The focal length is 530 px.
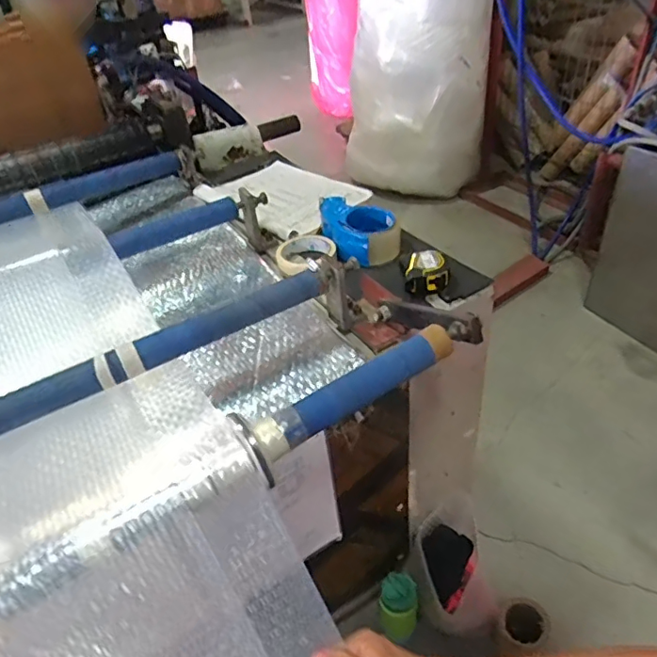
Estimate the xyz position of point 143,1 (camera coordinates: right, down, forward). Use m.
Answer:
(-0.361, -0.638, 1.100)

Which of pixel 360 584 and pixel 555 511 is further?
pixel 555 511

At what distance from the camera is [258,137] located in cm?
122.3

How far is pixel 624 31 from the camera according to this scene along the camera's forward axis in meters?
2.126

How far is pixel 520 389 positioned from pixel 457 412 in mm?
779

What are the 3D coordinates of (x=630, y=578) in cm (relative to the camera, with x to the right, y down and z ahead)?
(69.1, 57.4, 113.4)

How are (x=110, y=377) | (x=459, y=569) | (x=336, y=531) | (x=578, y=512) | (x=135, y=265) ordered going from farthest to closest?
1. (x=578, y=512)
2. (x=459, y=569)
3. (x=135, y=265)
4. (x=336, y=531)
5. (x=110, y=377)

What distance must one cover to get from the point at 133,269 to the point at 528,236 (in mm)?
1817

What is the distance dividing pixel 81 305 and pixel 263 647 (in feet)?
1.506

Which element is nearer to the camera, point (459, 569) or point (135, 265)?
point (135, 265)

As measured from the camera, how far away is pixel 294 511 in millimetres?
723

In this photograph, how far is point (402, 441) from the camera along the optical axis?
804 mm

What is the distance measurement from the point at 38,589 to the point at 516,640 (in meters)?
0.897

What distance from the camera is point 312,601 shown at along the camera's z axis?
18.08 inches

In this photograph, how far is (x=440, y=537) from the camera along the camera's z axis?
102.3 centimetres

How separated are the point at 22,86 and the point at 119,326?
696 millimetres

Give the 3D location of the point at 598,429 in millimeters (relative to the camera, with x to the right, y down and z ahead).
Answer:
(781, 297, 1466)

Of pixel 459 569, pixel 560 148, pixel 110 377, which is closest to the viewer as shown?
pixel 110 377

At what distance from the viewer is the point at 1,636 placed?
381 millimetres

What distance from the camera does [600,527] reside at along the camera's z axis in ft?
4.047

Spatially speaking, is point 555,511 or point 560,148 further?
point 560,148

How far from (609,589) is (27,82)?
5.255 ft

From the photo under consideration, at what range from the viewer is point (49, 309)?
67.2cm
